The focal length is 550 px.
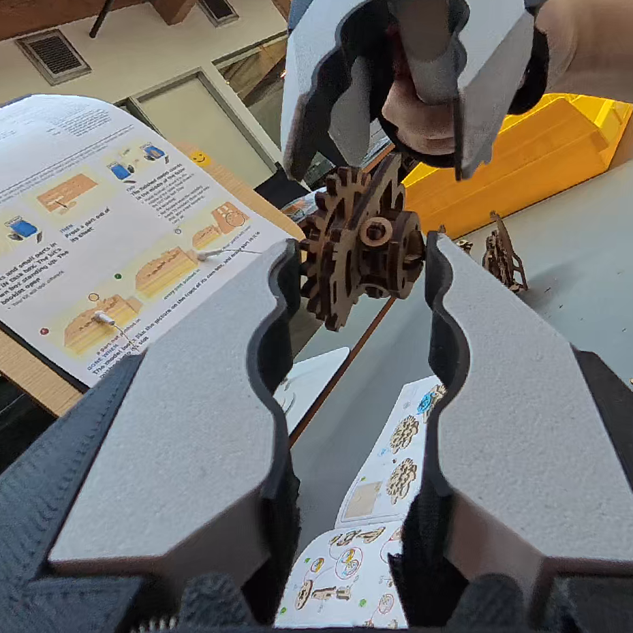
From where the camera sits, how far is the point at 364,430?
1.611 feet

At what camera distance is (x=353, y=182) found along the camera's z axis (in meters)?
0.14

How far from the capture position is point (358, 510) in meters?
0.39

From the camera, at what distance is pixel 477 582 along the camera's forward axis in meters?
0.06

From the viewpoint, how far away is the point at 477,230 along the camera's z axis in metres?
0.72

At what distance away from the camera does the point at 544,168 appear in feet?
2.00

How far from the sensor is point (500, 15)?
0.17 m

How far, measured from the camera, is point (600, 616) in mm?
57

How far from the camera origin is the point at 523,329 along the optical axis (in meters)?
0.10
